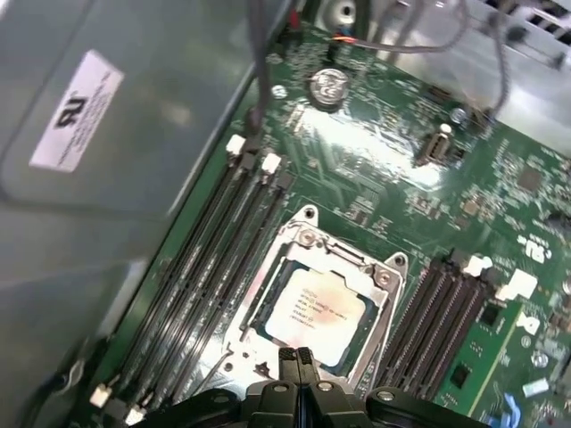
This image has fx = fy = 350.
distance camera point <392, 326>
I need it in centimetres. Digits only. 18.9
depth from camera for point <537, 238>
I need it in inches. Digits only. 7.6
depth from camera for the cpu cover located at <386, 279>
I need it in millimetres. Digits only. 187
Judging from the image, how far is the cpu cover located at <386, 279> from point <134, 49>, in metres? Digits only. 0.153
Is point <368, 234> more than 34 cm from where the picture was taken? nope
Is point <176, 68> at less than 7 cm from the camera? nope
